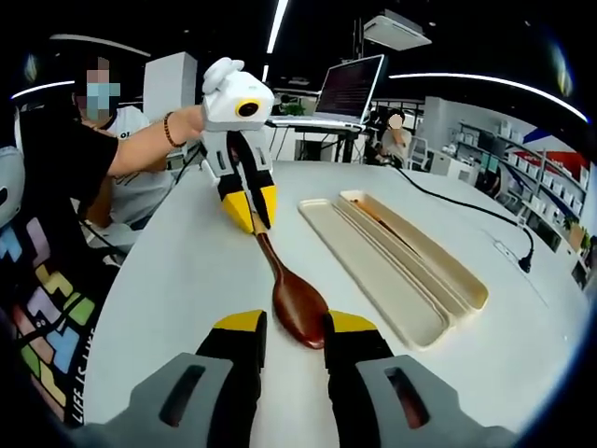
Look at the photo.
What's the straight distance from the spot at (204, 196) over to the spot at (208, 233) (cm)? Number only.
11.5

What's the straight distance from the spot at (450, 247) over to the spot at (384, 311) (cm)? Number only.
17.8

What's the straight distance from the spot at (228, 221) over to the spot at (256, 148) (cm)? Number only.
9.7

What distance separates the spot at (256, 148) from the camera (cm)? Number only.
22.7

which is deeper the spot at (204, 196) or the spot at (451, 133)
spot at (451, 133)

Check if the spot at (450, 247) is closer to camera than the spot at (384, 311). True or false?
false

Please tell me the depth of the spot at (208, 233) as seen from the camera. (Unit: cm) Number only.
21.0

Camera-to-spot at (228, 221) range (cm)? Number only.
23.6

